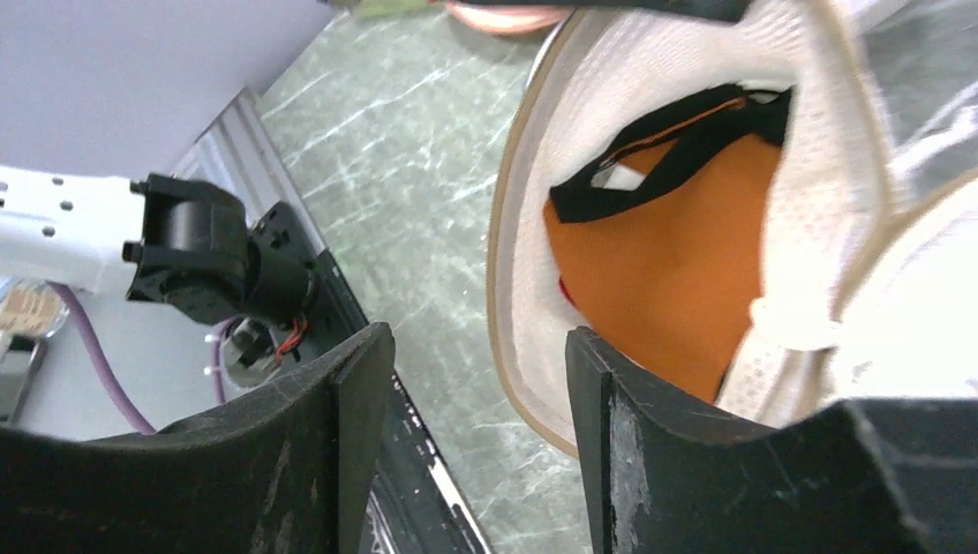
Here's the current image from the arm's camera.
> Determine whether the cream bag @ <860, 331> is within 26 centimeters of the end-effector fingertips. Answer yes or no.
Yes
